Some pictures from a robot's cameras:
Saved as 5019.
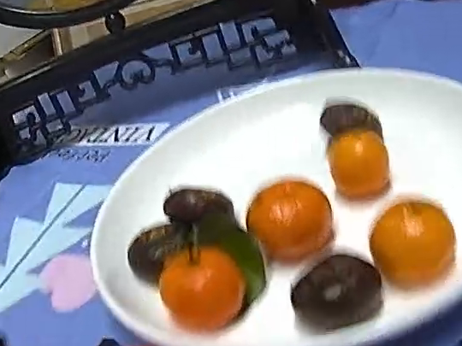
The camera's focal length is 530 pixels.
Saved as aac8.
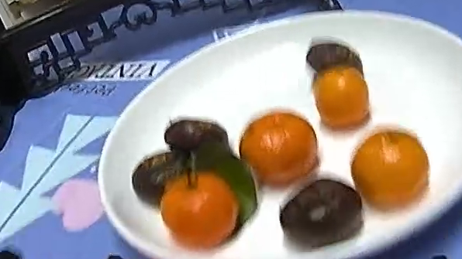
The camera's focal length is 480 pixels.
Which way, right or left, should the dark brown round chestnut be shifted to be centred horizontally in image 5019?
Left.
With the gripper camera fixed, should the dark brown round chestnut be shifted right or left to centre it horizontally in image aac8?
Left.
